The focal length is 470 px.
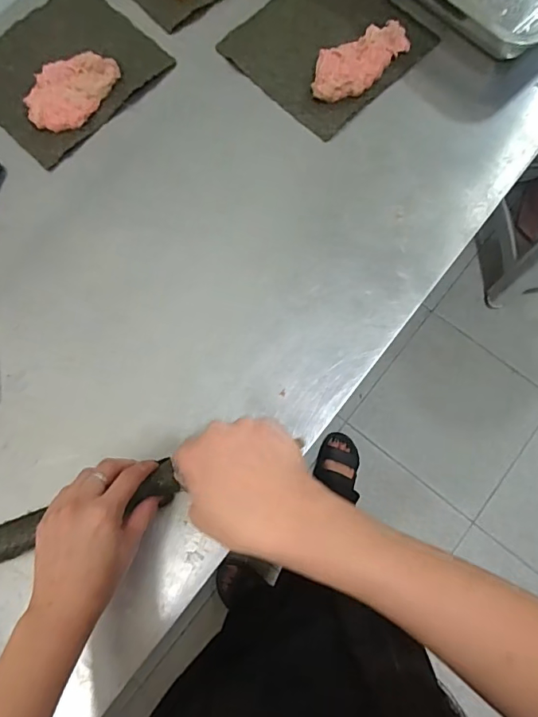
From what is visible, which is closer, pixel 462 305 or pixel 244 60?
pixel 244 60

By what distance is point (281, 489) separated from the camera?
10.97 inches

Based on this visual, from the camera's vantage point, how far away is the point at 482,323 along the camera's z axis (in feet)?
4.127

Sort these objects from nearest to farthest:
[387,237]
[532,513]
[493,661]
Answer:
[493,661] < [387,237] < [532,513]

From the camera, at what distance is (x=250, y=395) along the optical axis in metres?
0.453

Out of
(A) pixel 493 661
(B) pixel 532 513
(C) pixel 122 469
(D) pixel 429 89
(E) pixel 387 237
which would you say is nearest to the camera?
(A) pixel 493 661

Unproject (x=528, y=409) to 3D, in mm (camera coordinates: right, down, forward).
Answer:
(668, 132, 1216)

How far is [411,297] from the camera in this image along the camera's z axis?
18.52 inches

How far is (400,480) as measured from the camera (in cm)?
118.3

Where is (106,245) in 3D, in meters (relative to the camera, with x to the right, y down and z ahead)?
(-0.168, -0.117, 0.488)

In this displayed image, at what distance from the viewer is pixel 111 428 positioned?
1.459 feet

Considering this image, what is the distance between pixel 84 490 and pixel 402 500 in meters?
0.970

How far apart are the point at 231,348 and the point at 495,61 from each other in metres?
0.446

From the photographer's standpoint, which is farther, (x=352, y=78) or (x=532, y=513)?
(x=532, y=513)

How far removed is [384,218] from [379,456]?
824mm

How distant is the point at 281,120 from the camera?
52.0 centimetres

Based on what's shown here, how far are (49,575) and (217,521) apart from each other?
156 mm

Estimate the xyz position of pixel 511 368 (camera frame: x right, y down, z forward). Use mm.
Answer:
(634, 26, 1238)

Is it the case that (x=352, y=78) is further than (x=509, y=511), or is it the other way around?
(x=509, y=511)

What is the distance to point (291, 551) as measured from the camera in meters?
0.265

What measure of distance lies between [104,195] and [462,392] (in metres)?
1.020

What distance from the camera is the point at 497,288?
1.256m

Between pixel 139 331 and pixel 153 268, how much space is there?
0.220 ft
